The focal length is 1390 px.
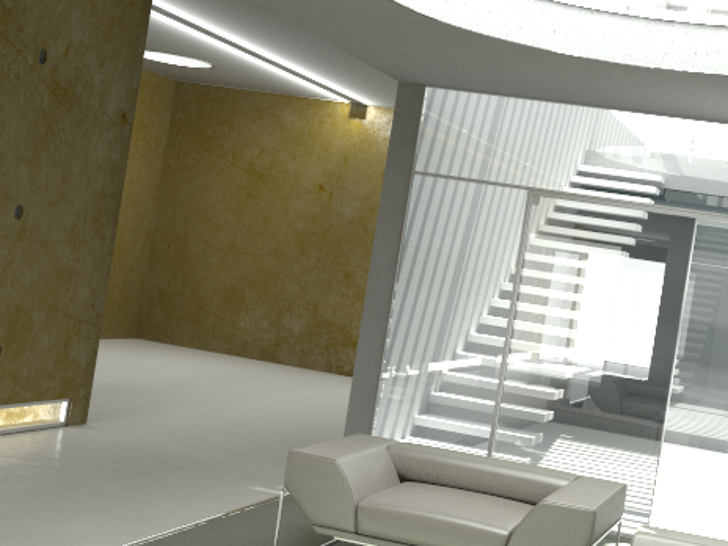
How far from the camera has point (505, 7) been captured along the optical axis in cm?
685

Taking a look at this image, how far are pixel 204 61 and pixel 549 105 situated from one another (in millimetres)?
7017

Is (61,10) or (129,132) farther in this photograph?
(129,132)

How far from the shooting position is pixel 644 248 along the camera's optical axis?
28.7ft

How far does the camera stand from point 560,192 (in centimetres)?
891

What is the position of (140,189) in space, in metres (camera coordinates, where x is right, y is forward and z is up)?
(-2.73, 17.40, 1.03)

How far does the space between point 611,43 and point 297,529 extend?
10.1 feet

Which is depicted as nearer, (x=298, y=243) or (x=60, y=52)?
(x=60, y=52)

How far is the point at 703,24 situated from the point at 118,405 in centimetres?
633

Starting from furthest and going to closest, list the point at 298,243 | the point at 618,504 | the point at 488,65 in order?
1. the point at 298,243
2. the point at 488,65
3. the point at 618,504

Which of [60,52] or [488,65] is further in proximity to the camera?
[60,52]

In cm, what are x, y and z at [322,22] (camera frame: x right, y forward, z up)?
(-22, 738, 132)

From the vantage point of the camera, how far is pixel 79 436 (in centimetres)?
965

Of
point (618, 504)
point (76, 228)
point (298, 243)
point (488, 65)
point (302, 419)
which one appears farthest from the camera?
point (298, 243)

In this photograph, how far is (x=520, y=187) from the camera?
900 cm

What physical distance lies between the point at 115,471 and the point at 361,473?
95.1 inches

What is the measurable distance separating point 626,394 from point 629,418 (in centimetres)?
15

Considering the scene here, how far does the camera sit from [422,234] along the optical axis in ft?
30.4

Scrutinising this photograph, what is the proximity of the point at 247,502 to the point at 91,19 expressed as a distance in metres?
3.51

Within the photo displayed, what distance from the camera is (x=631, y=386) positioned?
8.74 meters

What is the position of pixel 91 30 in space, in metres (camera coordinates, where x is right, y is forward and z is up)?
(-1.82, 9.53, 1.63)

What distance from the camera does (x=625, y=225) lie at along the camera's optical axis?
878cm

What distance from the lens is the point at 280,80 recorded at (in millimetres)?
15964
